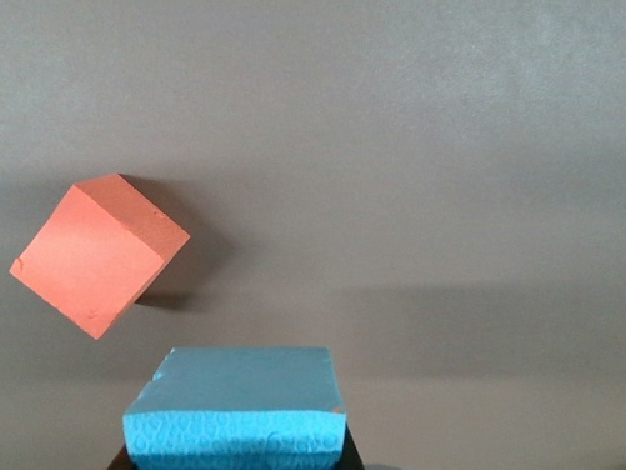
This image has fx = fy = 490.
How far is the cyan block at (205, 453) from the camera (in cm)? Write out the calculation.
Actual size ~ 5.6 cm
Endpoints: (129, 453), (340, 453)
Apparent size = 340 - 129 = 211 px
Distance = focal length * actual size / apparent size = 490 * 5.6 / 211 = 13.0 cm
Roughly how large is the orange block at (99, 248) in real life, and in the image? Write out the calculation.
Actual size ~ 7.9 cm
Endpoints: (53, 305), (143, 196)
Apparent size = sqrt((143 - 53)**2 + (305 - 196)**2) = 141 px
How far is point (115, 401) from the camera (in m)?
0.337
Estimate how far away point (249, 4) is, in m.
0.263
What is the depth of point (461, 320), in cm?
30.4
